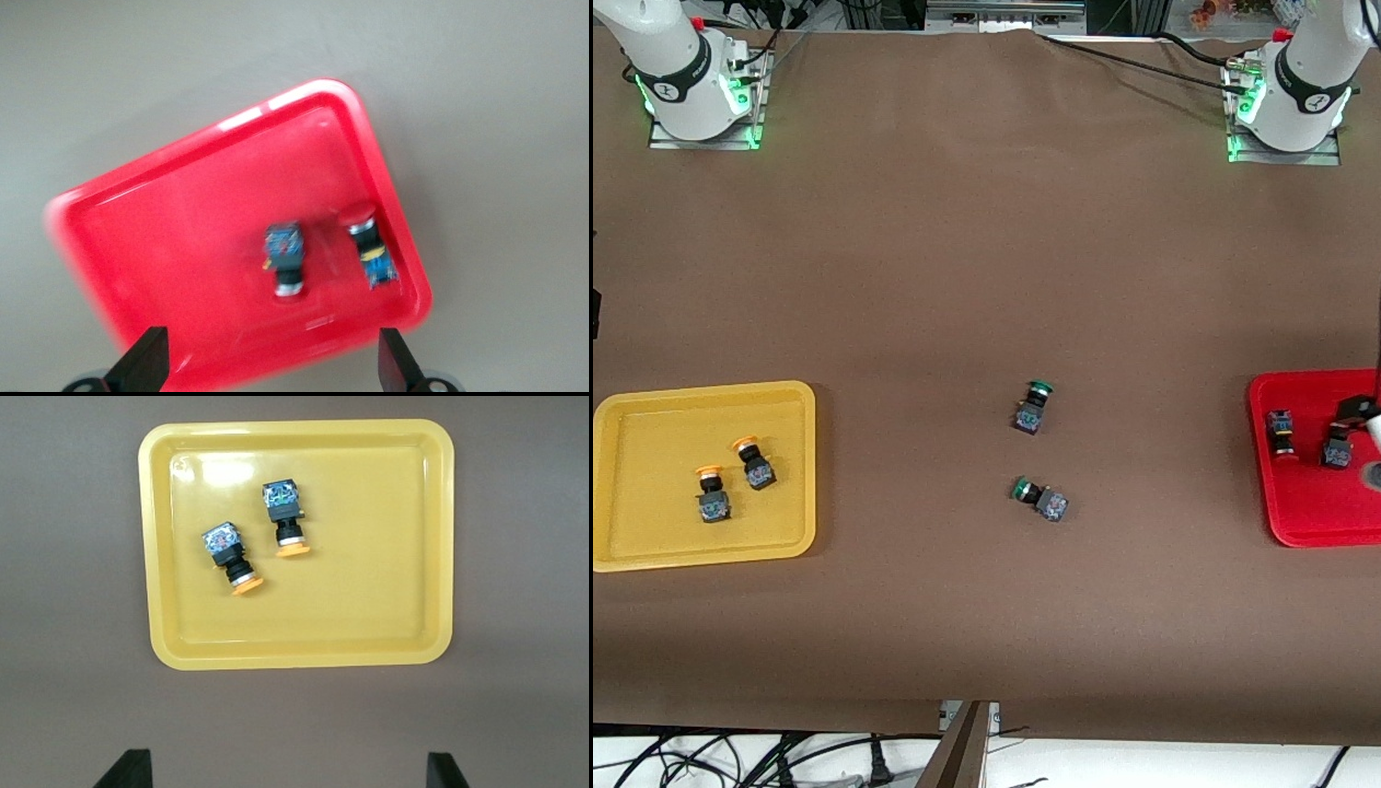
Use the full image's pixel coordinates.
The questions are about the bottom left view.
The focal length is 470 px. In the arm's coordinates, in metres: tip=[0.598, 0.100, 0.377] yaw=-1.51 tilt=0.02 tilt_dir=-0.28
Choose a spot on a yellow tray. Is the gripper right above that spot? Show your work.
Yellow tray: pixel (393, 542)
Going straight down, the gripper lands at: (309, 613)
Offset right in the picture ≈ 0.097 m
Offset up in the picture ≈ 0.082 m
Picture right, in the arm's axes = (cos(yaw), sin(yaw)) = (cos(-1.51), sin(-1.51)) = (0.061, -0.998)
Picture up, in the arm's axes = (-sin(yaw), cos(yaw)) = (0.998, 0.061)
Move = offset right * picture right + offset up * picture up = 0.097 * (0.061, -0.998) + 0.082 * (0.998, 0.061) = (0.088, -0.092) m
Target = tip + move = (0.598, 0.100) + (0.088, -0.092) = (0.686, 0.008) m
Distance to move = sqrt(0.088^2 + (-0.092)^2) = 0.127 m
Lined up (within 0.02 m)? 0.127 >= 0.02, so no
